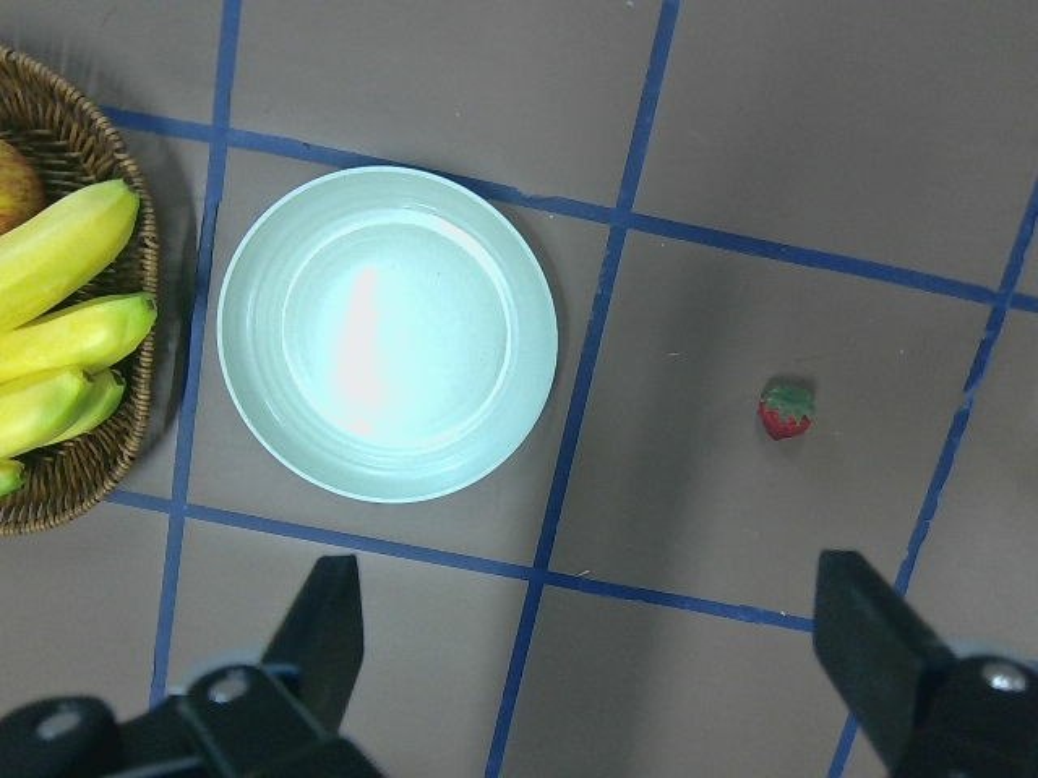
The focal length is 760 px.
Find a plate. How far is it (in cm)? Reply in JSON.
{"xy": [386, 331], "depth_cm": 45.5}
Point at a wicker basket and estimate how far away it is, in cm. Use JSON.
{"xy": [49, 120], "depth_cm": 42.2}
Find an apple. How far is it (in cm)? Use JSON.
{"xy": [23, 201], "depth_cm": 39.7}
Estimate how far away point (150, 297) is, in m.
0.41
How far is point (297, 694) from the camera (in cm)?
10.8
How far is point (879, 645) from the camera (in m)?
0.12
